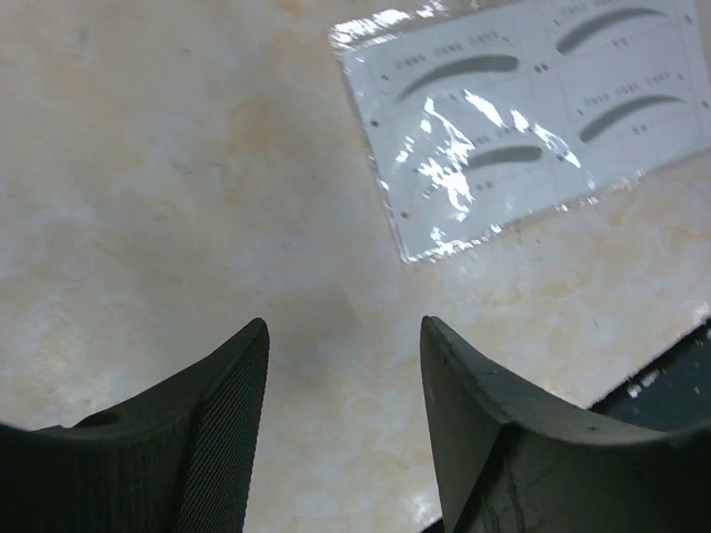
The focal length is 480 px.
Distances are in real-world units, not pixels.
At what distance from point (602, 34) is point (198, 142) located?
0.548ft

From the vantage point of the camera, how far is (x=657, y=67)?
0.203 m

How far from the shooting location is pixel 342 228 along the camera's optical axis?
0.183 m

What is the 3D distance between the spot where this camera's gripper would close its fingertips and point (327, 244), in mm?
44

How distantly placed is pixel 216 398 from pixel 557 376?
0.562ft

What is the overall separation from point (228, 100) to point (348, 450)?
0.467 feet

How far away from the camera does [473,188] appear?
0.192 meters

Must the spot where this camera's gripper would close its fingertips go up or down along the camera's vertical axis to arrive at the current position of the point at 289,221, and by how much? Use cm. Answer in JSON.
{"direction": "up", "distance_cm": 3.6}

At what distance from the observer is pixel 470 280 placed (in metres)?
0.197

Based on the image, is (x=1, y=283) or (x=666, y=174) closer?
(x=1, y=283)

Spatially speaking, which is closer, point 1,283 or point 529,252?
point 1,283

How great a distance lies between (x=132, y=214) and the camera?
16.7 centimetres

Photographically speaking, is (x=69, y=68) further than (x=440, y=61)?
No

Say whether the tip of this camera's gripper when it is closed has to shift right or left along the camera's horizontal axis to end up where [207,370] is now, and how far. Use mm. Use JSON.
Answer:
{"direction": "left", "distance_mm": 27}

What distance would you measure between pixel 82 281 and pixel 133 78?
0.073 m

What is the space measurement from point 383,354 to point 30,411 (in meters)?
0.131

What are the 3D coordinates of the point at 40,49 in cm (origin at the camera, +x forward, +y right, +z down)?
(15.4, -10.4, -7.2)

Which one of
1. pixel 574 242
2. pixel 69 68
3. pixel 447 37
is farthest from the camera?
pixel 574 242

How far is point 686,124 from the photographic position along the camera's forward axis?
0.209 m

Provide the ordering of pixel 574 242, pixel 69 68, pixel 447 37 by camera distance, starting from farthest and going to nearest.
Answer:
pixel 574 242 → pixel 447 37 → pixel 69 68

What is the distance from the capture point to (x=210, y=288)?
0.575 ft

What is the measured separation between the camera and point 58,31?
0.155 metres

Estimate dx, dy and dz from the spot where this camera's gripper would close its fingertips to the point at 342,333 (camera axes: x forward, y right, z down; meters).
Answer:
(0.039, -0.002, 0.007)

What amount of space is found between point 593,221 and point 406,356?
9.9 centimetres

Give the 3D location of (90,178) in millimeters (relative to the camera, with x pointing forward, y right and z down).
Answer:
(162, -91, -30)

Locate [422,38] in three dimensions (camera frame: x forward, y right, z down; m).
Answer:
(0.181, 0.025, -0.086)

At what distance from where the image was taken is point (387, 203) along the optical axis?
18.6cm
